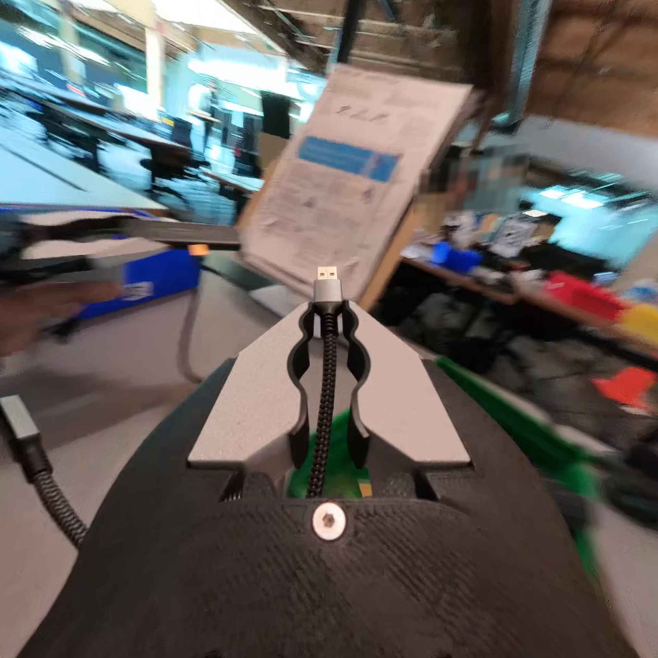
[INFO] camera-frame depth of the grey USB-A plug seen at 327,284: 149 mm
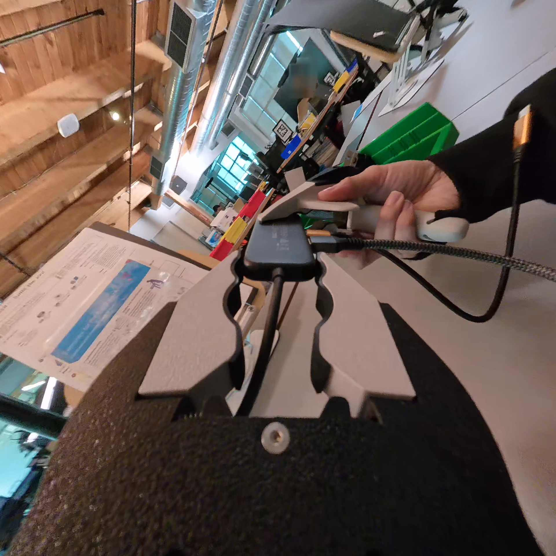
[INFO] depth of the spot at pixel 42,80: 2666 mm
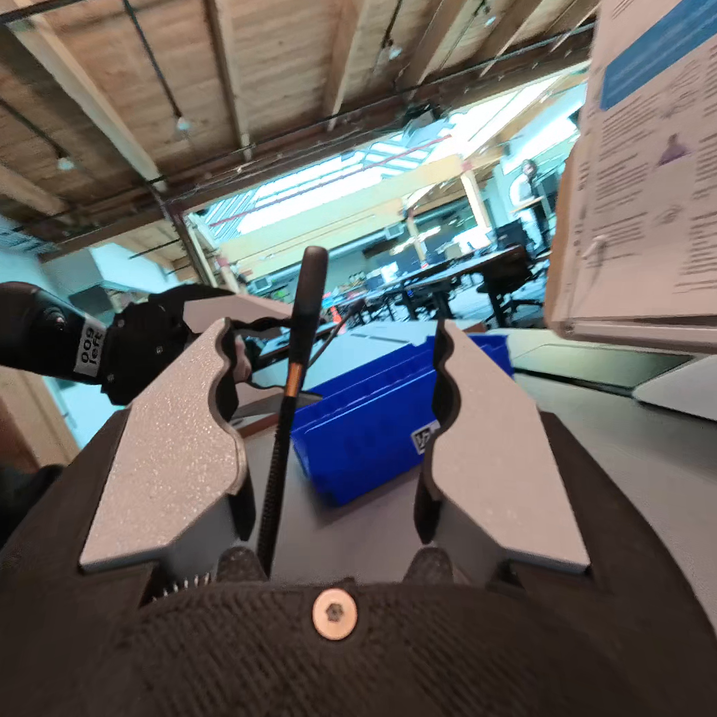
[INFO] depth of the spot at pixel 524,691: 45 mm
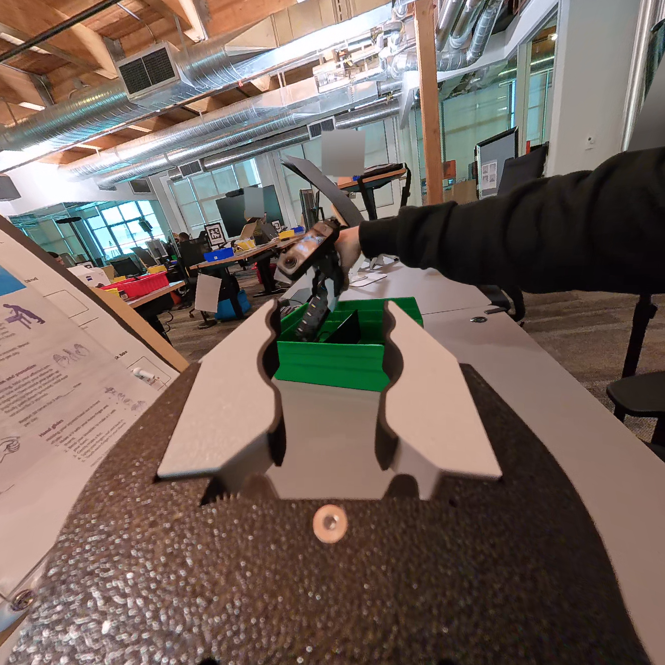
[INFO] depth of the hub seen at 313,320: 622 mm
